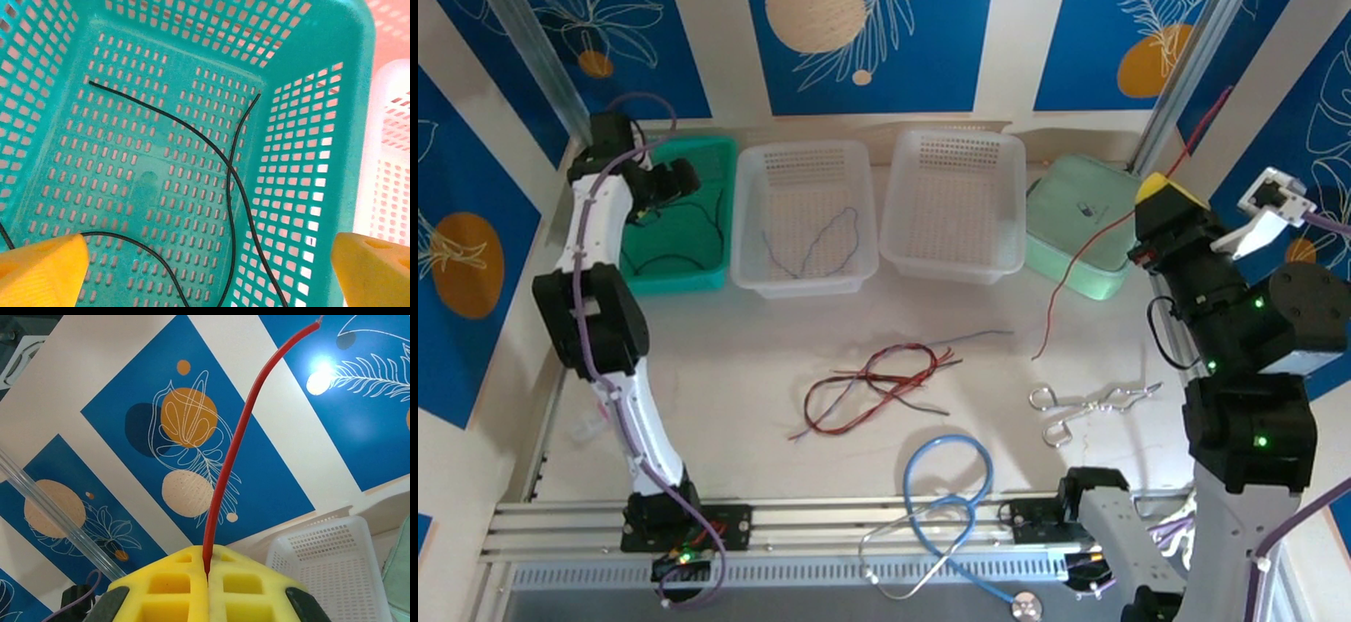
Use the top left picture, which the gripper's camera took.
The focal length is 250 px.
Say the depth of the teal basket seen at (307,160). Answer in inches.
7.8

What's the camera's distance to the spot at (220,196), in inches?
9.8

Is the distance from the camera to the spot at (204,129) greater than the distance to the spot at (95,235)? Answer yes or no.
Yes.

What distance is the spot at (356,44) from the camera at, in inches?
7.4

